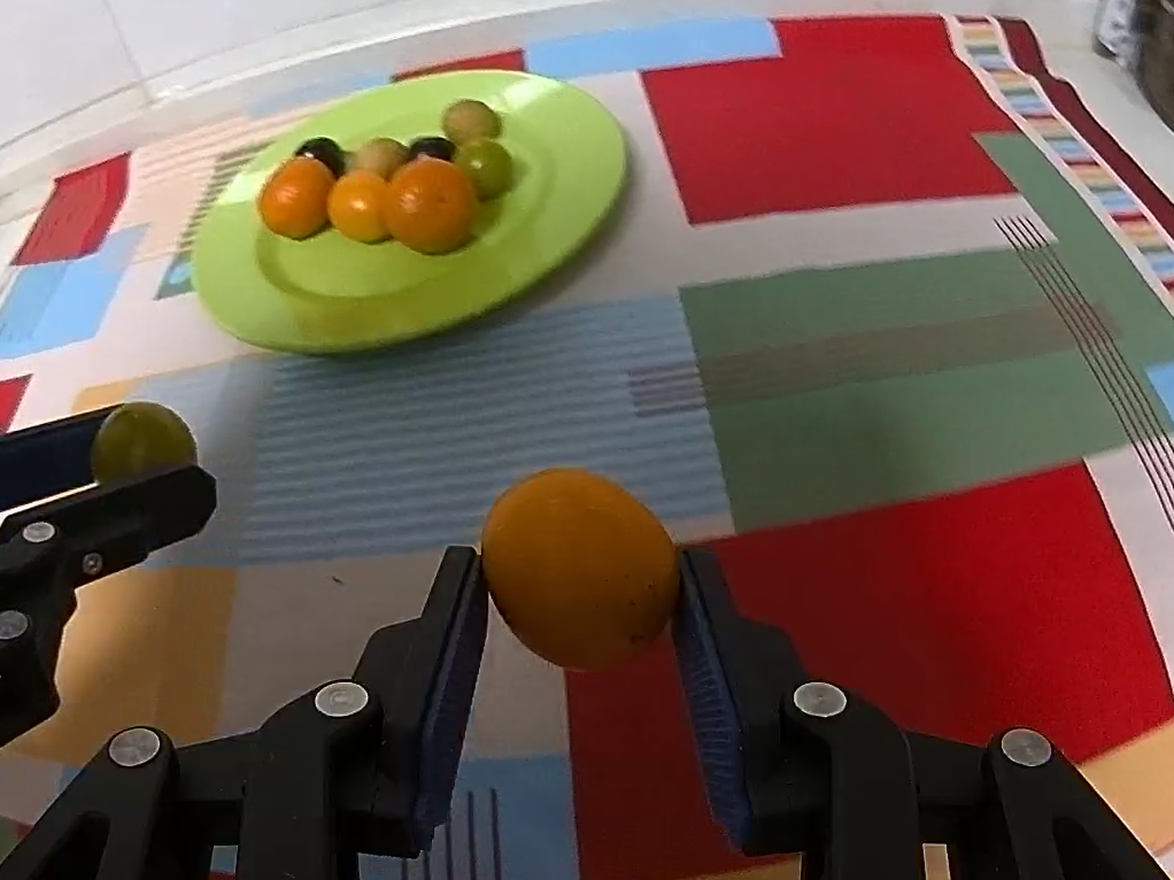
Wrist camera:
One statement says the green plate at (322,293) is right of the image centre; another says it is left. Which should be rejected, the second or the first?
the first
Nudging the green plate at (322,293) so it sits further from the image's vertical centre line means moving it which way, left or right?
left
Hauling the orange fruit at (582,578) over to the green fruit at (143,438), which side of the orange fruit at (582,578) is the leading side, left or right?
left
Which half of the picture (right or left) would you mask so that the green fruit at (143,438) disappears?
left
